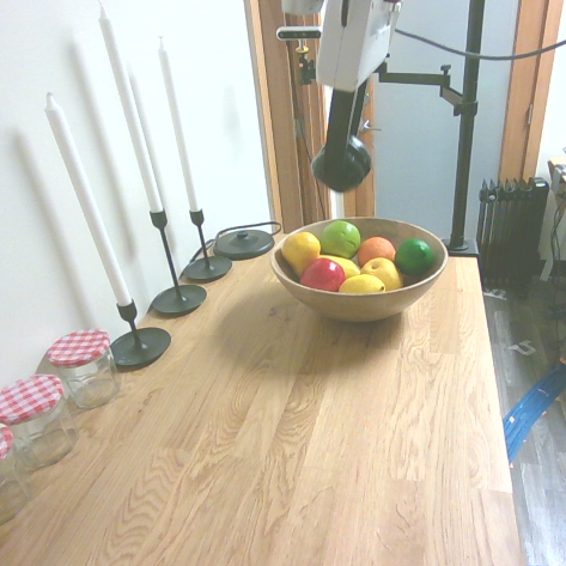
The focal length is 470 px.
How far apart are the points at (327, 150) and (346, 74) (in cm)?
10.6
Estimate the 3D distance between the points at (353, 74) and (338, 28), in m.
0.034
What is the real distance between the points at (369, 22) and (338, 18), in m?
0.023
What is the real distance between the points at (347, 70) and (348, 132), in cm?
8.7
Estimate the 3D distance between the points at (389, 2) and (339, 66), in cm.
9.3
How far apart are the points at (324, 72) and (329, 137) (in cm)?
9.1
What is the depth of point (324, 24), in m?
0.354
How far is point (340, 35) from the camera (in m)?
0.353
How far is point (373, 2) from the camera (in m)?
0.355
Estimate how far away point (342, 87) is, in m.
0.370
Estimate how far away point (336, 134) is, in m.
0.452
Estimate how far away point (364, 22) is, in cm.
34.9
